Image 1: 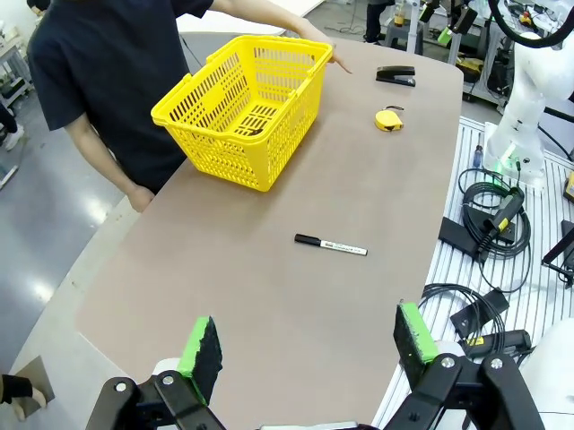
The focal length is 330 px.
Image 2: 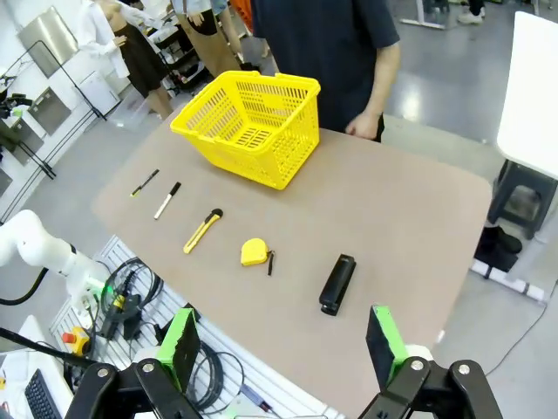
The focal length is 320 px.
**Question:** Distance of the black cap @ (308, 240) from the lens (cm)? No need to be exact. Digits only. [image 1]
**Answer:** 60

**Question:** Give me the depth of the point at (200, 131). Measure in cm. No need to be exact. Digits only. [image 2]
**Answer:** 88

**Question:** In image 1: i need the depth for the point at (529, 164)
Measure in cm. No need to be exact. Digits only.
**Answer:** 78

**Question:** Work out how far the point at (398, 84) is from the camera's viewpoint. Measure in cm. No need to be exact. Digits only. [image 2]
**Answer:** 228

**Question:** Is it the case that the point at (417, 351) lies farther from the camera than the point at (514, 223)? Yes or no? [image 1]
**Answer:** No

